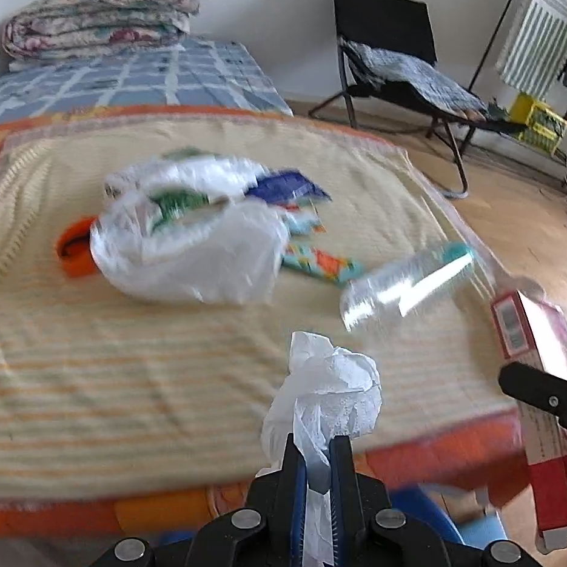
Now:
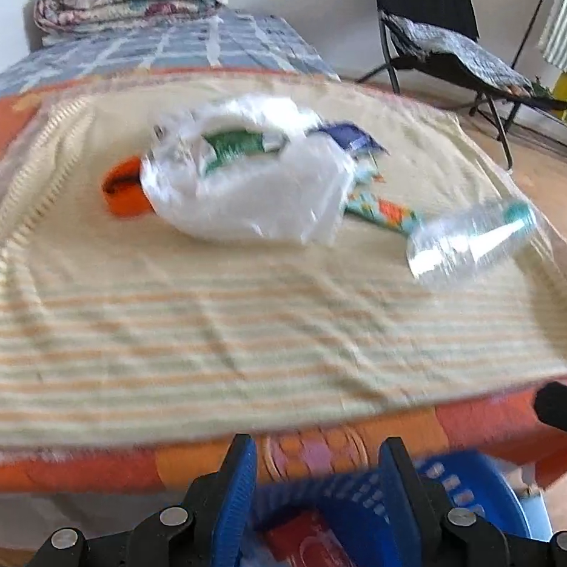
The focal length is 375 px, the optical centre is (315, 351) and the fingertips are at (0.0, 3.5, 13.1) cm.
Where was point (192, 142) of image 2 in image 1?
[137, 207]
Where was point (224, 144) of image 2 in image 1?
[170, 201]
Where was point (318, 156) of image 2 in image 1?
[252, 224]
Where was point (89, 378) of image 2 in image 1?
[54, 437]
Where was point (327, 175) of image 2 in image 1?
[260, 242]
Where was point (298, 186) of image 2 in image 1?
[232, 254]
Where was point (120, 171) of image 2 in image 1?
[73, 233]
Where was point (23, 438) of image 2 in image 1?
out of view
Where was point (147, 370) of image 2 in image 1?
[104, 430]
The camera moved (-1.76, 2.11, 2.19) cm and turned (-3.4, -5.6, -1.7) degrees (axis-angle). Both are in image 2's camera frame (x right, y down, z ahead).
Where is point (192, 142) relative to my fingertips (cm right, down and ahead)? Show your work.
Same point in image 1: (137, 207)
Lens distortion: too large to triangulate
Depth by eye ≈ 20.6 cm
Right of the camera ≈ -8.0 cm
Down from the camera ≈ -13.5 cm
Offset = (right, down, depth) − fingertips = (-8.0, -13.5, 20.6) − (0.0, 3.5, 13.1) = (-8.0, -17.0, 7.5) cm
Between the fingers? no
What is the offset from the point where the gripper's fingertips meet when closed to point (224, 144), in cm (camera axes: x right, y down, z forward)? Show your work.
Same point in image 1: (170, 201)
Lens distortion: too large to triangulate
Depth by eye ≈ 21.8 cm
Right of the camera ≈ -6.1 cm
Down from the camera ≈ -13.9 cm
Offset = (right, down, depth) − fingertips = (-6.1, -13.9, 21.8) − (0.0, 3.5, 13.1) = (-6.1, -17.4, 8.7) cm
Between the fingers? no
